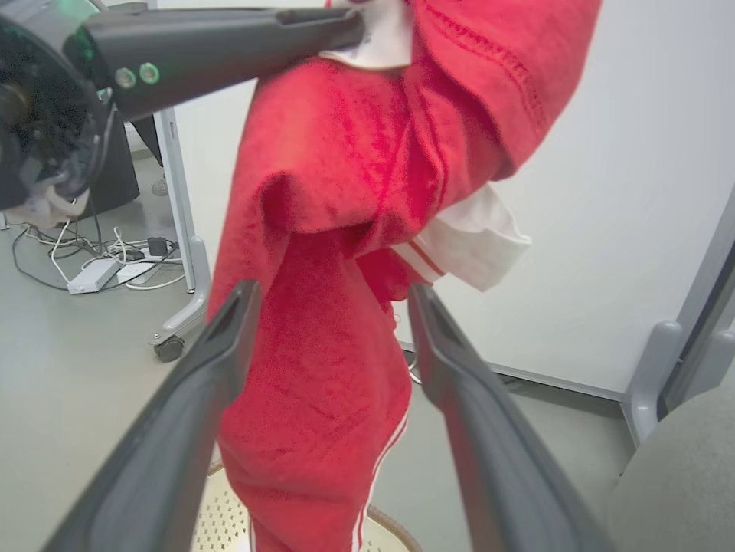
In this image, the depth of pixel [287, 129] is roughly 9.6 cm.
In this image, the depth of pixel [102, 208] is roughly 178.9 cm.
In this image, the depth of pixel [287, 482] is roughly 15.2 cm.
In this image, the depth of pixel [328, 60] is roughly 11.2 cm.
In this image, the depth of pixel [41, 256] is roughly 133.0 cm.
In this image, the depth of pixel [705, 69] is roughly 47.9 cm.
